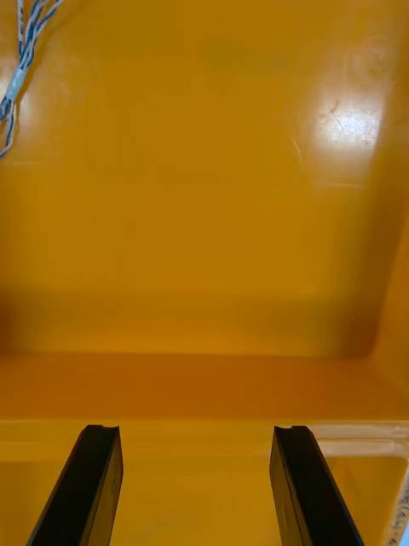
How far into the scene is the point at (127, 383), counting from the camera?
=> 22 cm
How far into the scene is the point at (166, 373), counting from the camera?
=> 24 cm
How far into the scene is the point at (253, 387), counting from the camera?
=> 23 cm
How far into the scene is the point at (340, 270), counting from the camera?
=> 25 cm
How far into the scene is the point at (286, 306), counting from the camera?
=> 25 cm
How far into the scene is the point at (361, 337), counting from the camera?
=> 27 cm
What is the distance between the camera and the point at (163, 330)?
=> 25 cm
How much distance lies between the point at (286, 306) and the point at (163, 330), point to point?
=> 9 cm
